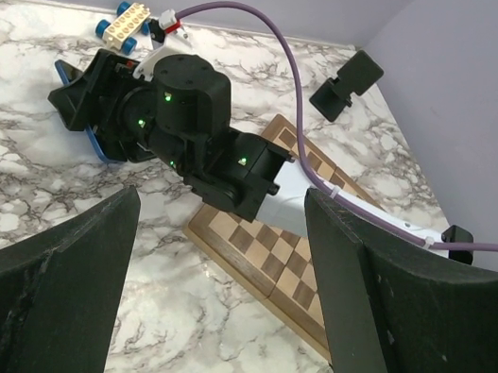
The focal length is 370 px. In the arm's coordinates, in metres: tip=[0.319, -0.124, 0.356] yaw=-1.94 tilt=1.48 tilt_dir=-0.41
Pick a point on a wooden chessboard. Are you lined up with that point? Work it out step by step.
Wooden chessboard: pixel (266, 259)
Spot straight below the gripper: (84, 324)
Gap right in the picture ≈ 0.218 m
Gap up in the picture ≈ 0.097 m
Picture right, in the arm's axes = (cos(yaw), sin(yaw)) = (cos(-1.94), sin(-1.94)) = (-0.361, -0.933)
Picture up, in the arm's axes = (-sin(yaw), cos(yaw)) = (0.933, -0.361)
Move = gap right * picture right + gap up * picture up = 0.218 * (-0.361, -0.933) + 0.097 * (0.933, -0.361) = (0.012, -0.238) m
Goal = tip + move = (0.319, -0.124) + (0.012, -0.238) = (0.331, -0.362) m
Length of the move = sqrt(0.012^2 + (-0.238)^2) = 0.238 m
Lined up (within 0.02 m)? 0.238 >= 0.02, so no
